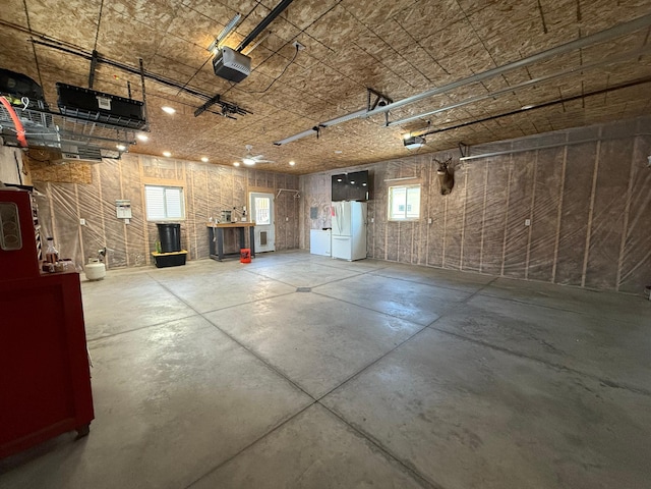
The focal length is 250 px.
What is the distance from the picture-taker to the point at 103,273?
216 inches

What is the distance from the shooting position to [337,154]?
21.7ft

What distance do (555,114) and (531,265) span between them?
2903 mm

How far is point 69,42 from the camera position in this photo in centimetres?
236

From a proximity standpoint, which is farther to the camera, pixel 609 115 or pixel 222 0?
pixel 609 115

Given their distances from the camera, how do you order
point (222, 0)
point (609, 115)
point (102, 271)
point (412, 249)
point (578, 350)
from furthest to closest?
point (412, 249) > point (102, 271) > point (609, 115) > point (578, 350) > point (222, 0)

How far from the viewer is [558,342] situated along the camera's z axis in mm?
2781

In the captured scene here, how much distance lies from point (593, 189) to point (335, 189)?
6138 mm

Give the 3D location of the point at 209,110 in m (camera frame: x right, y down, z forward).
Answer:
(-1.77, -2.03, 3.84)

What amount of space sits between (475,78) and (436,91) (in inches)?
17.1

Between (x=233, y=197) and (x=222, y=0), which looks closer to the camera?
(x=222, y=0)

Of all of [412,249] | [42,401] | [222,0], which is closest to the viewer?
[42,401]

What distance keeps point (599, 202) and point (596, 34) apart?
383 centimetres

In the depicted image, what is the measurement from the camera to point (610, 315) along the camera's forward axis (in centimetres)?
354

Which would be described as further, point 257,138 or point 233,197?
point 233,197

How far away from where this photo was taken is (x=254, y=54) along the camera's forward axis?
2533mm

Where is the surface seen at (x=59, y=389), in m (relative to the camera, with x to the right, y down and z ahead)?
(-1.65, 0.90, 1.57)

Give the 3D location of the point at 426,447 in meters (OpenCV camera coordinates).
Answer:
(0.61, 1.22, 1.52)

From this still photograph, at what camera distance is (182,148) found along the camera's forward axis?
6.06 meters

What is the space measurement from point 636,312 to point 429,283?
280cm

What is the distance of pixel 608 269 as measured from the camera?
4590 mm

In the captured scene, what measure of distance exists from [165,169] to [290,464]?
7844mm

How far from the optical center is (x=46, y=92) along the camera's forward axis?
3357 mm
